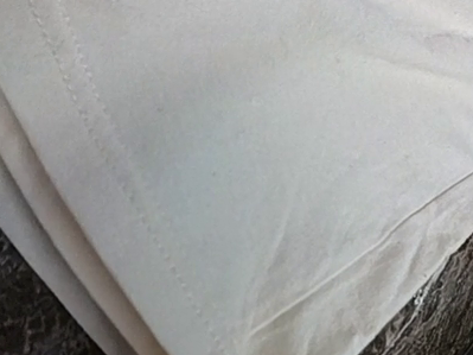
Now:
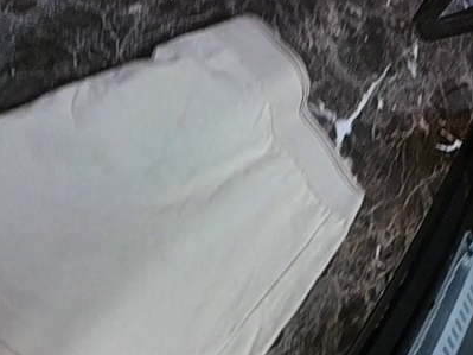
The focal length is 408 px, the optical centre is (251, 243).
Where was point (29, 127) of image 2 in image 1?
out of view
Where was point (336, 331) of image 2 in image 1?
out of view
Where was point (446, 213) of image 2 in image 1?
out of view
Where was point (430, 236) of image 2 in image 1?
out of view
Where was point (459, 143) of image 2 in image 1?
out of view
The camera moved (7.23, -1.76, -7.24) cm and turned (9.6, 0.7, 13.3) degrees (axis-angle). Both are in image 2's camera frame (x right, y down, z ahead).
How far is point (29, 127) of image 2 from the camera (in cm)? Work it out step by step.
In image 1: out of view, so can't triangulate
Depth ≈ 16.0 cm
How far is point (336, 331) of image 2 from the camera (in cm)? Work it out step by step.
In image 1: out of view, so can't triangulate
Depth ≈ 26.6 cm
